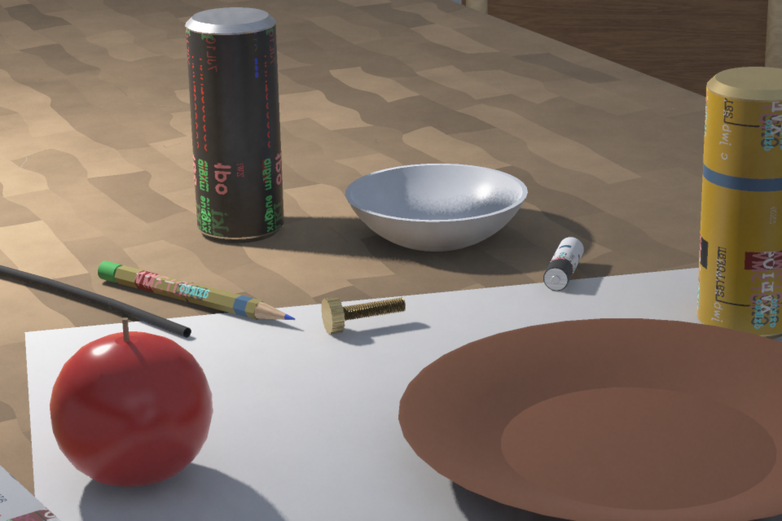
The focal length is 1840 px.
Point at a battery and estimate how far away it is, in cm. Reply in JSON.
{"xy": [563, 264], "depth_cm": 102.1}
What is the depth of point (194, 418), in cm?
79.1
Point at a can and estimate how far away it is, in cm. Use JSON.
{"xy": [235, 124], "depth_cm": 107.6}
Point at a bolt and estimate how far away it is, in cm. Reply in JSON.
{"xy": [341, 313], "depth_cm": 96.0}
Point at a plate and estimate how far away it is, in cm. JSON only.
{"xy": [608, 420], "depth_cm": 85.6}
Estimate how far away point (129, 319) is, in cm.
99.7
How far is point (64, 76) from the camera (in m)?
1.48
